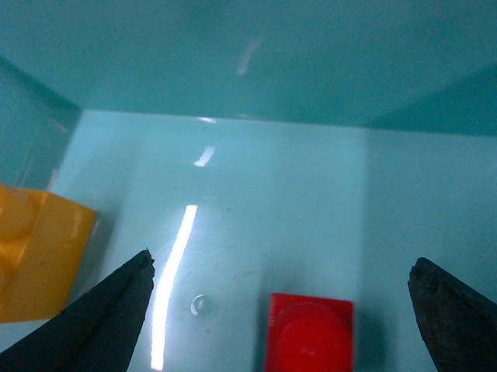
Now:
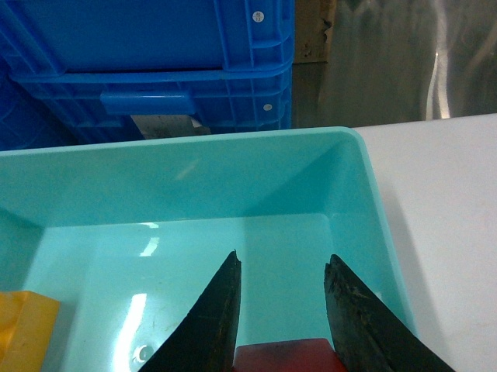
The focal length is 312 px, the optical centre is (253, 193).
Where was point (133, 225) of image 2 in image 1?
[195, 121]
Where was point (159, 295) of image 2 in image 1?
[227, 227]
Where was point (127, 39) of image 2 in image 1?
out of view
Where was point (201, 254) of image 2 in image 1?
[293, 177]
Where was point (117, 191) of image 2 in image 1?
[176, 55]
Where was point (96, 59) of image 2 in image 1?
out of view
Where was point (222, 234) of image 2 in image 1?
[328, 151]
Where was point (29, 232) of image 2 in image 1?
[63, 113]
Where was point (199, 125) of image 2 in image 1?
out of view
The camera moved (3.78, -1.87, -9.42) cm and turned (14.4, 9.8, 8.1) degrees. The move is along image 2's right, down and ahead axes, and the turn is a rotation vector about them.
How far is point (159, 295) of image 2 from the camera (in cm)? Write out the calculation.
Same point in image 1: (227, 227)
Lens distortion: small
Corrected for the turn = (227, 227) rotated by (-14.4, -9.8, -8.1) degrees = (180, 320)
Parallax in y = 320 - 295 = 25 px
Pixels from centre = 320 - 193 = 127 px
Depth = (focal length * move down - pixels from centre * move ahead) / parallax = (312 * (-1.87) - 127 * (-9.42)) / 25 = (-583.44 - (-1196.34)) / 25 = 612.9 / 25 = 24.5 cm
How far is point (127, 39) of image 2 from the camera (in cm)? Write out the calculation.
Same point in image 1: out of view, so can't triangulate
Depth: about 29.8 cm
